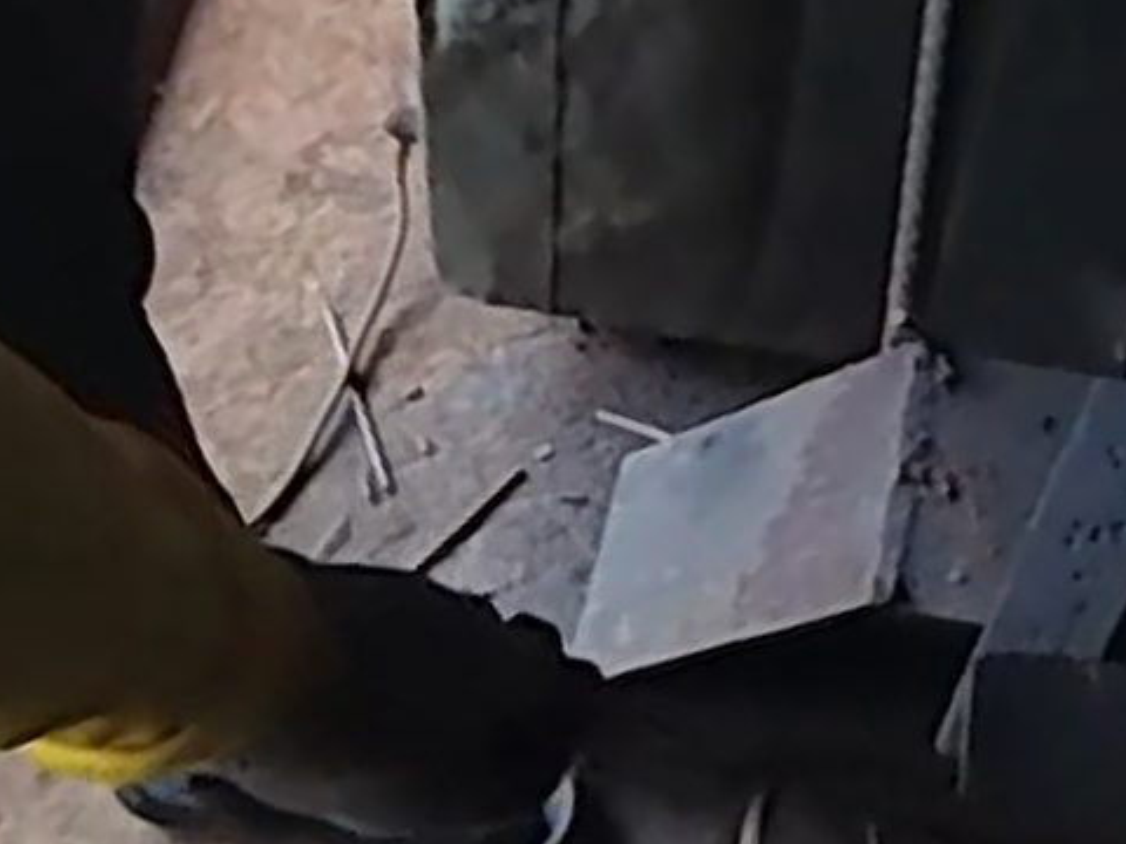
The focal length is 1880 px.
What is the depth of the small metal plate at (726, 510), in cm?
99.0
